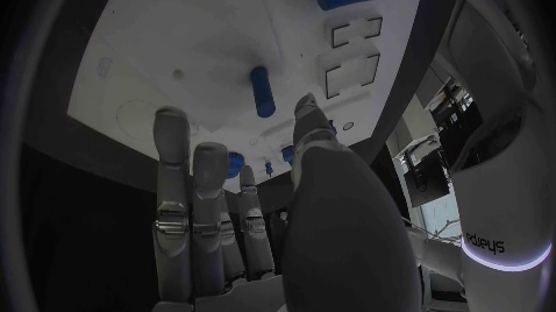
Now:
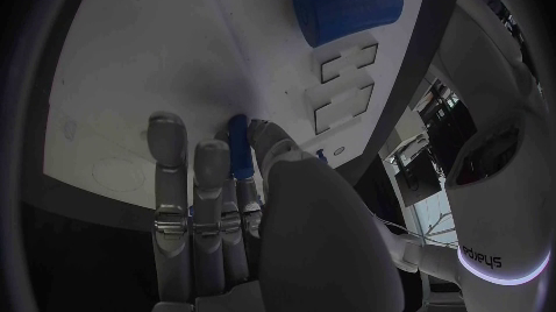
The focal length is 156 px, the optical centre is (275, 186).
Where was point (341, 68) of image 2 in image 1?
[350, 36]
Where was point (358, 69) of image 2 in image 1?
[365, 39]
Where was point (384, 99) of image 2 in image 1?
[392, 79]
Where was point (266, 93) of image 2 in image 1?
[285, 53]
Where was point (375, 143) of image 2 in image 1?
[383, 127]
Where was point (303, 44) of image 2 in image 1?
[317, 12]
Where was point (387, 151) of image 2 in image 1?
[397, 147]
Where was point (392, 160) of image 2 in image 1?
[402, 158]
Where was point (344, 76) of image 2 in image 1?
[353, 44]
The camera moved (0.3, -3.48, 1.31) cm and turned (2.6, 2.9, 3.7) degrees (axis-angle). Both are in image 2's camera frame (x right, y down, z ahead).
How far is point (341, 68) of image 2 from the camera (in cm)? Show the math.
Same point in image 1: (350, 36)
Lens distortion: too large to triangulate
Depth by eye ≈ 10.7 cm
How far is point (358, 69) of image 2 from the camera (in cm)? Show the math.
Same point in image 1: (365, 39)
Lens distortion: too large to triangulate
Depth by eye ≈ 11.1 cm
